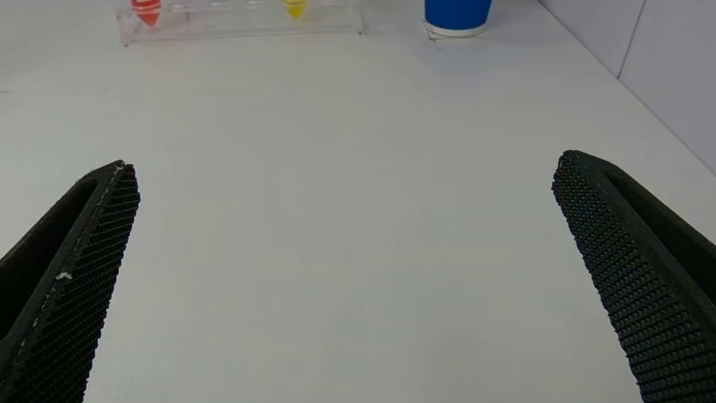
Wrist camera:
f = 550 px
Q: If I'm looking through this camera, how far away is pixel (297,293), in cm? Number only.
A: 28.5
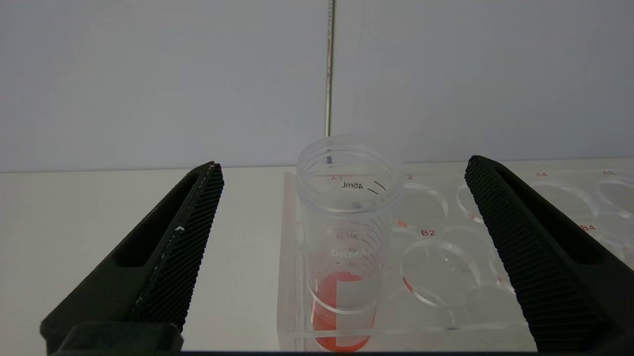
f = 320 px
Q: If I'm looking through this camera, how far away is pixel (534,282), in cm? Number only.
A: 8.4
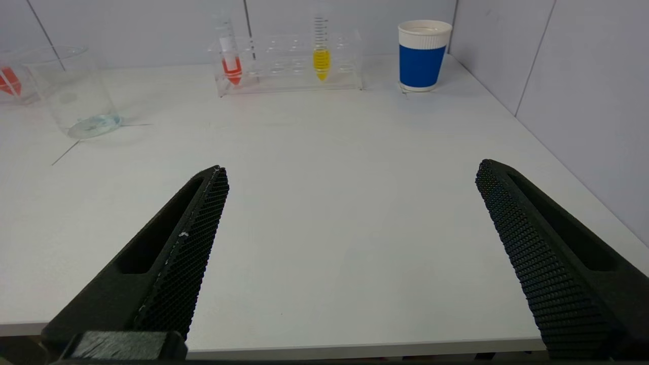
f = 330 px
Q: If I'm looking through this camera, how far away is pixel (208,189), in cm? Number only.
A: 10.6
